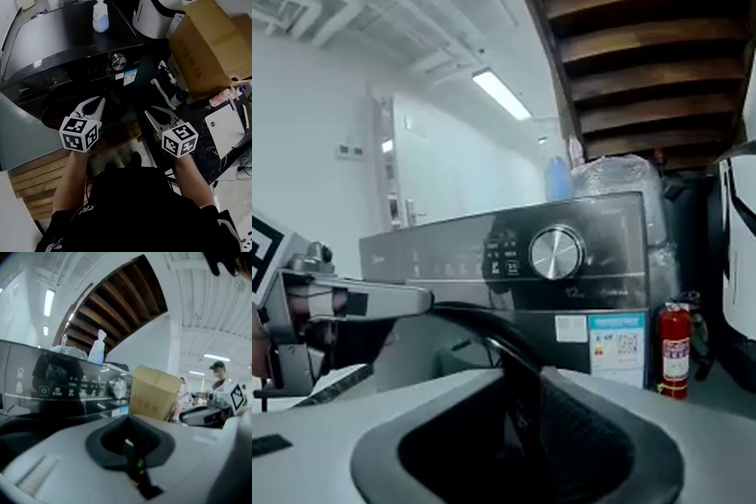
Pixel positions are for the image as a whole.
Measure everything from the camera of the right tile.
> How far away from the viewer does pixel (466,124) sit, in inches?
105.3 inches
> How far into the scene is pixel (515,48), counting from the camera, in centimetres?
190.9 centimetres
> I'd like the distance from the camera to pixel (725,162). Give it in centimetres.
84.0 centimetres
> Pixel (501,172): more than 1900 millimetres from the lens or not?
yep
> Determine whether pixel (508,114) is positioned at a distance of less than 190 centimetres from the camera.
nope
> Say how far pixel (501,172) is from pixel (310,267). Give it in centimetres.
338.7 centimetres
